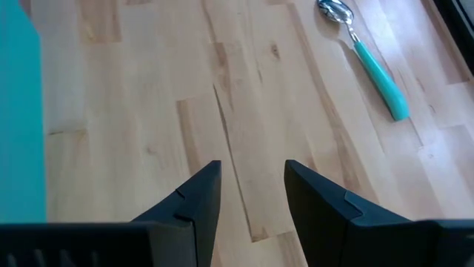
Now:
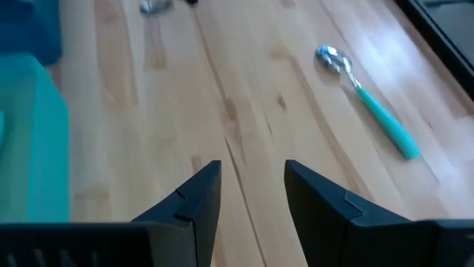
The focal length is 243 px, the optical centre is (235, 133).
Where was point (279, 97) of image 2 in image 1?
[273, 45]
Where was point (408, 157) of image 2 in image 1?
[397, 118]
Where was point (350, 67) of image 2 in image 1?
[351, 19]
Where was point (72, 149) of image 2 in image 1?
[46, 83]
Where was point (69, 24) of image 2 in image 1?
out of view
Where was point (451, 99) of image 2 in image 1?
[448, 63]
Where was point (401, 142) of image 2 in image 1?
[393, 101]
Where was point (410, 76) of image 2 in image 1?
[411, 35]
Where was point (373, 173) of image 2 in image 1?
[361, 131]
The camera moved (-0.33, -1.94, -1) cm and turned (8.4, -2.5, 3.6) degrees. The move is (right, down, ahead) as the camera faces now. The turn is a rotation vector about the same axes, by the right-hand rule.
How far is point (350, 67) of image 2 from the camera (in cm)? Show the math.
In image 1: (351, 19)
Lens distortion: small
With the camera's turn undone = (351, 19) rotated by (-8.4, 2.5, -3.6) degrees = (351, 51)
Parallax in y = 51 − 67 = -16 px
Pixels from centre = 51 − 133 = -82 px
Depth = (focal length × move down − pixels from centre × move ahead) / parallax = (243 × (-1.94) − (-82) × (-1)) / (-16) = (-471.42 − 82) / (-16) = -553.42 / (-16) = 34.6 cm
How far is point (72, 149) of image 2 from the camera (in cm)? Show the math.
In image 1: (46, 83)
Lens distortion: small
With the camera's turn undone = (46, 83) rotated by (-8.4, 2.5, -3.6) degrees = (64, 131)
Parallax in y = 131 − 149 = -18 px
Pixels from centre = 131 − 133 = -2 px
Depth = (focal length × move down − pixels from centre × move ahead) / parallax = (243 × (-1.94) − (-2) × (-1)) / (-18) = (-471.42 − 2) / (-18) = -473.42 / (-18) = 26.3 cm
